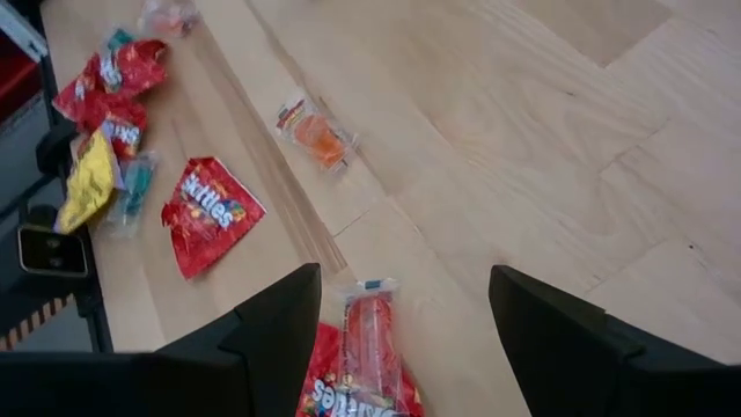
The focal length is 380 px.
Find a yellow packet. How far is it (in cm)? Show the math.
Position in the image: (94, 180)
Edges: (77, 227), (110, 144)
Apparent size = √((110 − 77)² + (227 − 144)²) = 89 px
True size ≈ 7.3 cm
Distance = focal length × true size ÷ apparent size = 380 × 7.3 ÷ 89 = 31.2 cm
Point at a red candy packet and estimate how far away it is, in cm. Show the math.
Position in the image: (212, 212)
Edges: (172, 240), (235, 179)
Apparent size = √((235 − 172)² + (240 − 179)²) = 88 px
True size ≈ 6.2 cm
Distance = focal length × true size ÷ apparent size = 380 × 6.2 ÷ 88 = 26.8 cm
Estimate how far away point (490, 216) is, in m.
0.21
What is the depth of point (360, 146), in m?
0.25
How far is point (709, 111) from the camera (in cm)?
18.6
